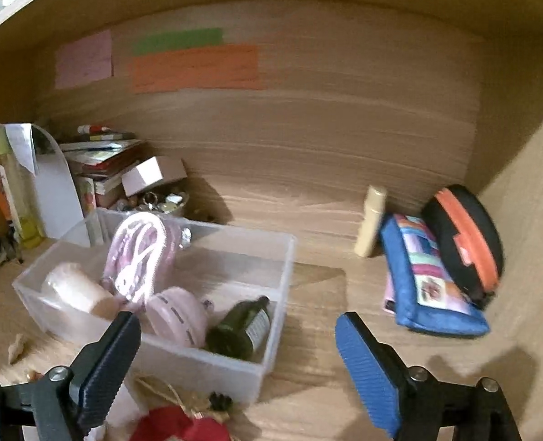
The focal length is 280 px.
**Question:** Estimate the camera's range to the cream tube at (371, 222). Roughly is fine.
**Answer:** approx. 36 centimeters

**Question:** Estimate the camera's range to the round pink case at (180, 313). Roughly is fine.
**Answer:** approx. 19 centimeters

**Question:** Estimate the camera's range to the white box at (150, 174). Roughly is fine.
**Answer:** approx. 36 centimeters

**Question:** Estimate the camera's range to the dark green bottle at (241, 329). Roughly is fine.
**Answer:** approx. 22 centimeters

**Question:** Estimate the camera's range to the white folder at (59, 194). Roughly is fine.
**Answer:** approx. 33 centimeters

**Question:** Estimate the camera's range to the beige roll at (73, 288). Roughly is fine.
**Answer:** approx. 21 centimeters

